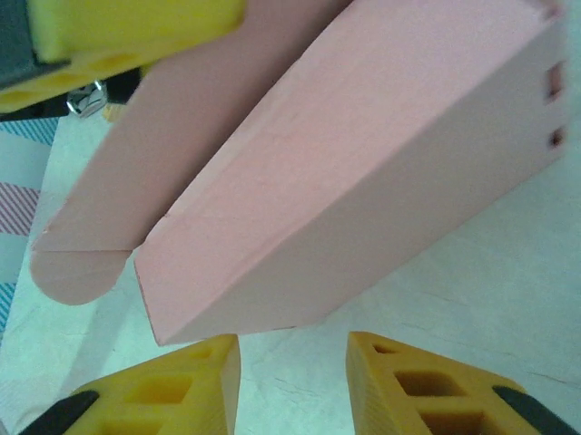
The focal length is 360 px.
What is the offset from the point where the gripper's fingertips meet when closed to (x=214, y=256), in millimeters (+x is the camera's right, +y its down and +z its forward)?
(-24, -23, 22)

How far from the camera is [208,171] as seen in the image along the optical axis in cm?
11.8

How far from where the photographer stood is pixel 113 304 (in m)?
0.367

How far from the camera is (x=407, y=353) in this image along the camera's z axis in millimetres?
76

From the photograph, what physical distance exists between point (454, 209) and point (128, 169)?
0.401 feet

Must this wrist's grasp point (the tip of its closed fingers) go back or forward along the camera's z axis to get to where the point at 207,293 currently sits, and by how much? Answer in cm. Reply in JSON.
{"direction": "forward", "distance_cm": 2.3}

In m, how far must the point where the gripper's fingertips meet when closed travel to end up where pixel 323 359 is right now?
0.117

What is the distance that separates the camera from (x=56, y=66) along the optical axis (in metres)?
0.061

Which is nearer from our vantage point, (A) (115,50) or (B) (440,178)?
(A) (115,50)

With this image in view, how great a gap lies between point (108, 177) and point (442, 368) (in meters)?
0.101

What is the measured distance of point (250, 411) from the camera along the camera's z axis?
22.5cm

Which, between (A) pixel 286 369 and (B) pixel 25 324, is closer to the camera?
(A) pixel 286 369

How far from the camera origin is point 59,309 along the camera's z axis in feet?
1.490

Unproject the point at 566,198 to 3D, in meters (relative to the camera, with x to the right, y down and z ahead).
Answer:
(0.115, -0.008, 0.144)

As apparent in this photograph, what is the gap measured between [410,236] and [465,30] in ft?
0.287

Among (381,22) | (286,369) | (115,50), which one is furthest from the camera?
(286,369)

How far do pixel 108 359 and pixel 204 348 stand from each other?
1.081 feet

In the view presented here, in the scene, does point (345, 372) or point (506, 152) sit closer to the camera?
point (506, 152)

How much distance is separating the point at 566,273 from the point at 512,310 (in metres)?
0.025

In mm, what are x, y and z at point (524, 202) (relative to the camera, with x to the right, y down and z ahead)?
(103, -7, 154)

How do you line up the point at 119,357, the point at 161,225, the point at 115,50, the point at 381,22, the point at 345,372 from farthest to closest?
the point at 119,357, the point at 345,372, the point at 161,225, the point at 381,22, the point at 115,50

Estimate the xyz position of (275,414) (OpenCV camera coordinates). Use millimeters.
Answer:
(-6, 118, 213)

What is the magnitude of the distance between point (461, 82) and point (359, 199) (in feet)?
0.122

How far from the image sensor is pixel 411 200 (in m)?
0.115

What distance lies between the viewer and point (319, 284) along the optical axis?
0.147m

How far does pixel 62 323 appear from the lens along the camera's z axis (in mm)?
440

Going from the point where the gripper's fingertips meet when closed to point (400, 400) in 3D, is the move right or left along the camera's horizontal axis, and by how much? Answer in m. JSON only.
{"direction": "right", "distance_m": 0.018}
